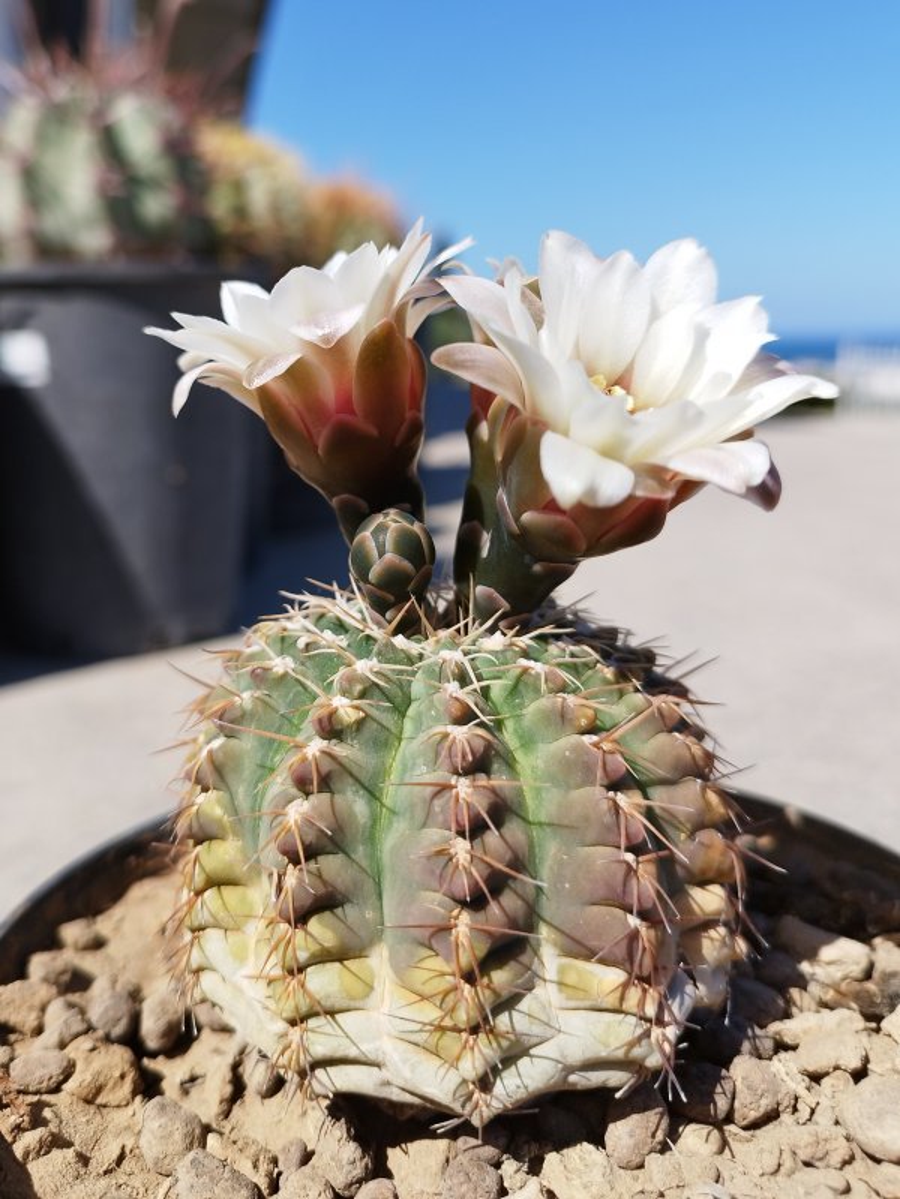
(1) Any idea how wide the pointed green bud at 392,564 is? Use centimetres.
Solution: 0.9
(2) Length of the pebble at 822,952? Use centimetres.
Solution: 1.4
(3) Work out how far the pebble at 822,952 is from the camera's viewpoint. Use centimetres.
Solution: 21.6
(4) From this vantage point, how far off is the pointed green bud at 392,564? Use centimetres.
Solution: 18.4
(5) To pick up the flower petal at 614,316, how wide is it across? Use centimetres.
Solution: 0.7
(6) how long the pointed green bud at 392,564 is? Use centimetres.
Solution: 1.3
